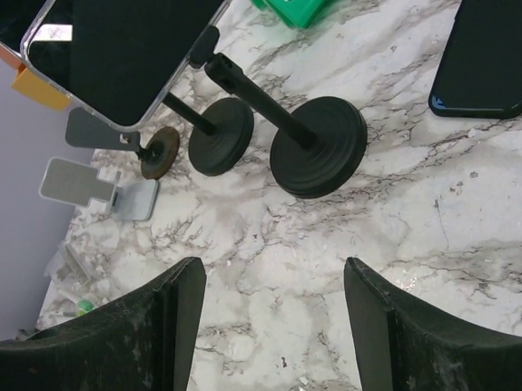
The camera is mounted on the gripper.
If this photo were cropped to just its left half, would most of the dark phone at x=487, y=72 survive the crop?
no
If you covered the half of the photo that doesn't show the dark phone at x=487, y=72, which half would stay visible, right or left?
right
